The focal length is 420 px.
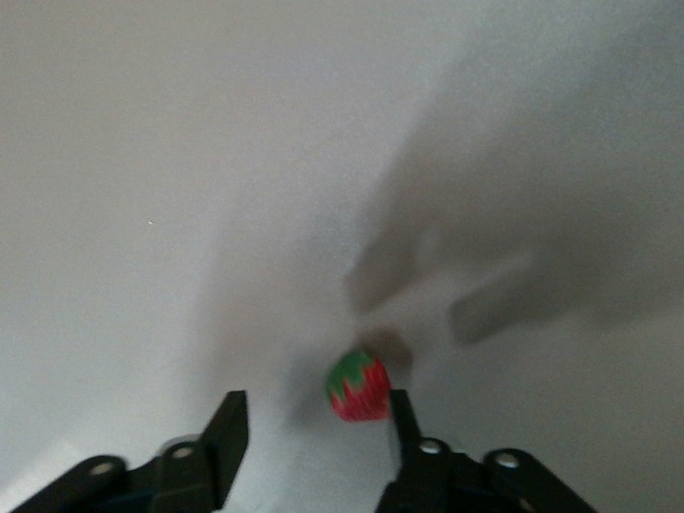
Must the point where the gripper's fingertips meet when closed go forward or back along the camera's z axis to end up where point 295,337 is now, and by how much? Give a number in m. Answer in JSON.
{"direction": "forward", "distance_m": 0.038}

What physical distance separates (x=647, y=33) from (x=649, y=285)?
7.8 centimetres

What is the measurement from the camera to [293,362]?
0.209m

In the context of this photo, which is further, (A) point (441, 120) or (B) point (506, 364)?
(B) point (506, 364)

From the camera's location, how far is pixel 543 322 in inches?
6.08

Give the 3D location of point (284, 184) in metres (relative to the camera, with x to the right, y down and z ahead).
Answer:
(-0.025, -0.031, 0.173)

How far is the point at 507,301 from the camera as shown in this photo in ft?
0.515

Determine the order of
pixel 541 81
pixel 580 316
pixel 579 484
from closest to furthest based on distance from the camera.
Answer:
pixel 541 81
pixel 580 316
pixel 579 484

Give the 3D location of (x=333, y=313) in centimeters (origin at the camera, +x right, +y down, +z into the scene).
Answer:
(-0.5, 2.5, 18.8)

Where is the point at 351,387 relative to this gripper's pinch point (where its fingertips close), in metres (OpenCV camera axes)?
(0.014, -0.005, 0.013)

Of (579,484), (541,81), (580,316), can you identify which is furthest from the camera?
(579,484)

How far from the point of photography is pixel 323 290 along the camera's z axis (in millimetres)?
186

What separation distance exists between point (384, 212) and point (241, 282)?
0.083 m

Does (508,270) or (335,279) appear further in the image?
(335,279)

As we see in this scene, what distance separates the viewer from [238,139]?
6.83 inches

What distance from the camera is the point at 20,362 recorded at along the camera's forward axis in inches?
12.18

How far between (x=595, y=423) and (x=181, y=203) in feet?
0.663

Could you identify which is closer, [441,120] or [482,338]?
[441,120]

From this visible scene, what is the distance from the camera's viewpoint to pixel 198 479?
0.324 ft

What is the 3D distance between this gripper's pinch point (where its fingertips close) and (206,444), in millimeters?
53

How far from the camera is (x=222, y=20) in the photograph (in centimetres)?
15.7

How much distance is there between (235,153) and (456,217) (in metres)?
0.096

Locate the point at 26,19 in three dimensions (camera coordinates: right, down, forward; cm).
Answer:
(-14.6, -10.9, 18.8)

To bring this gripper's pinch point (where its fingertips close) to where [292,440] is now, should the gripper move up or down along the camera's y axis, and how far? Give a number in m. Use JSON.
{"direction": "down", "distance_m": 0.042}

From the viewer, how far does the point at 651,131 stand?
12.3cm

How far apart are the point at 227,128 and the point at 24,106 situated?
12.2 cm

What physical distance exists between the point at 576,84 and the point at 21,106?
0.828 ft
